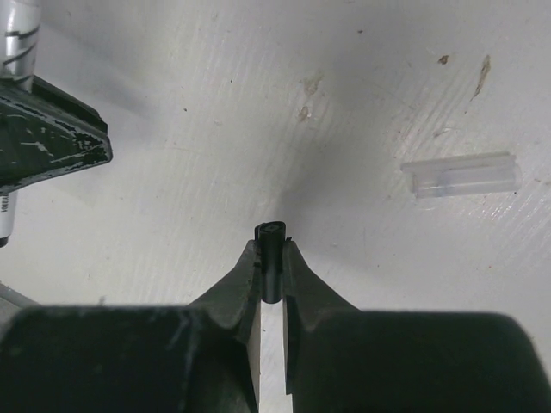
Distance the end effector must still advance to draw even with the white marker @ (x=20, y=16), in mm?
23 mm

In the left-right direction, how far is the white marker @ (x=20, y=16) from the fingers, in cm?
7.3 cm to the left

